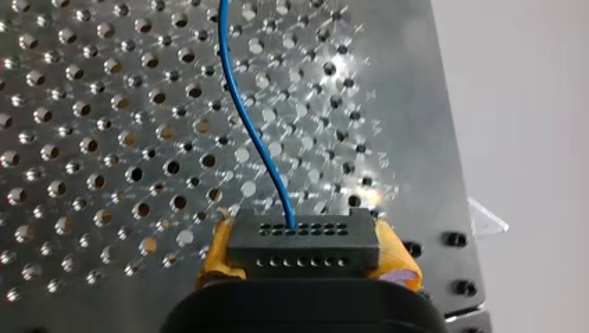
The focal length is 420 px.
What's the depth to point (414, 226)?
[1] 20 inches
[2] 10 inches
2
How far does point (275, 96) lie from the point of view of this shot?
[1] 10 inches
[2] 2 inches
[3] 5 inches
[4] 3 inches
1
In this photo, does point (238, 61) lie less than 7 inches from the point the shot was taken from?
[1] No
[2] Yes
1
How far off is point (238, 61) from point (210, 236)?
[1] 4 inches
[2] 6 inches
1
